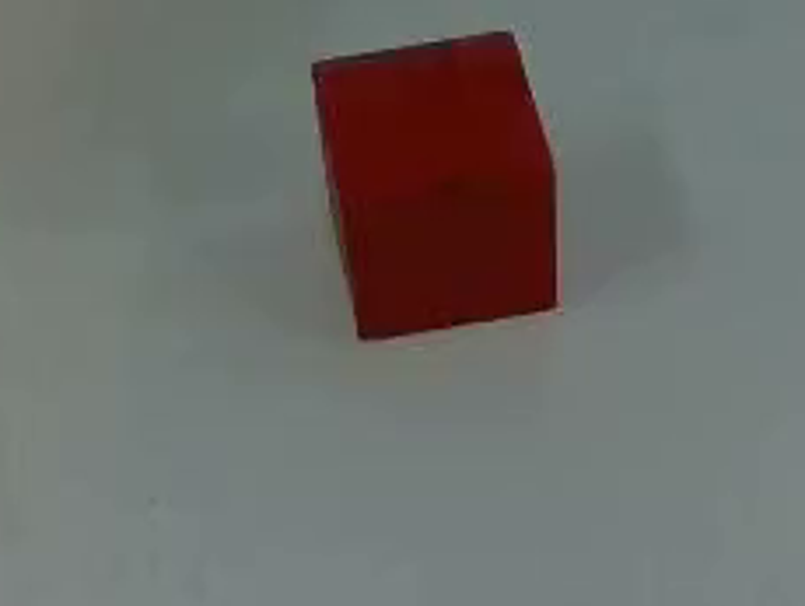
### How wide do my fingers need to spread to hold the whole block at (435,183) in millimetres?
49 millimeters

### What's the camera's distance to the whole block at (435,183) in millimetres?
471 millimeters

